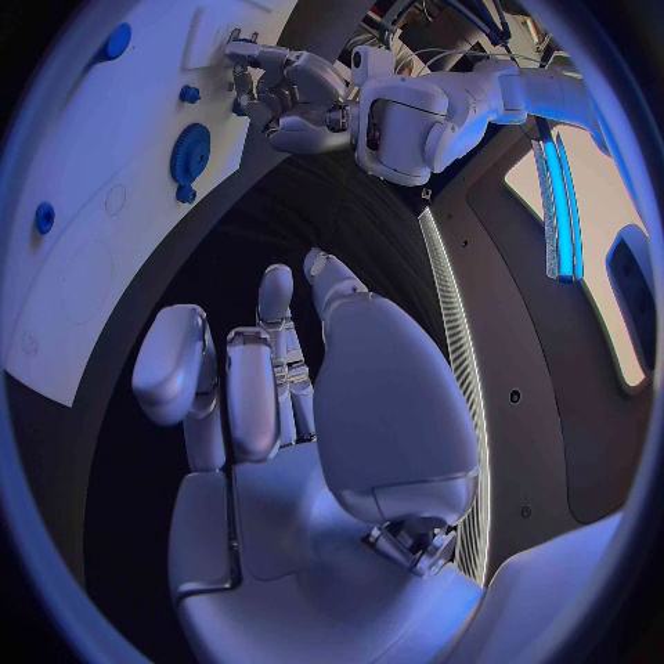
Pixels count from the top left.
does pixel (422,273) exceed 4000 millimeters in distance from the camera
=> nope
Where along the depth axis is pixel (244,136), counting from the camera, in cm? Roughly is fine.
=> 23 centimeters
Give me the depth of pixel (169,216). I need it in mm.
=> 166 millimeters
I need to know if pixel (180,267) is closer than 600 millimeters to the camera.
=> yep
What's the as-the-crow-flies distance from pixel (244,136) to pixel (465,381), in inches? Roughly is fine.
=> 65 inches
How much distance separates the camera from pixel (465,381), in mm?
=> 1192 millimeters
